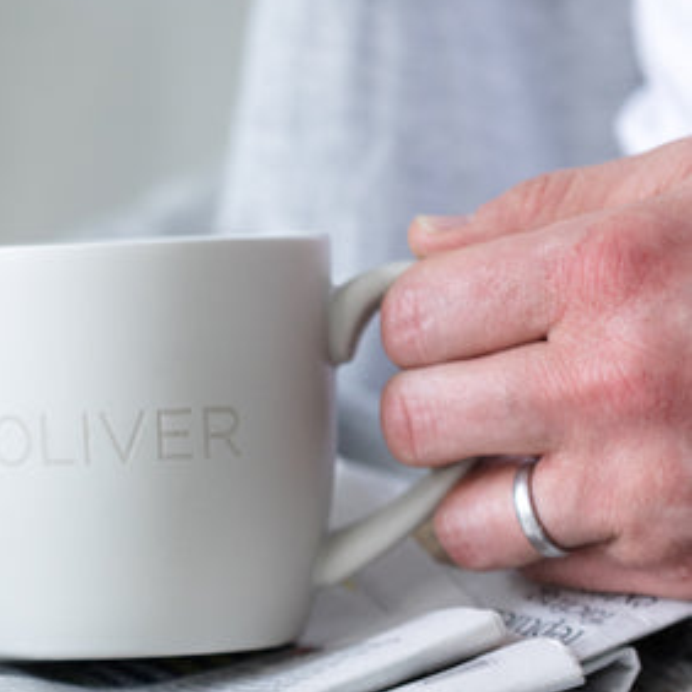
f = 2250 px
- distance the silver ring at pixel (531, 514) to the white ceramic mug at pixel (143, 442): 8.3 centimetres.
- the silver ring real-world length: 2.1 centimetres.
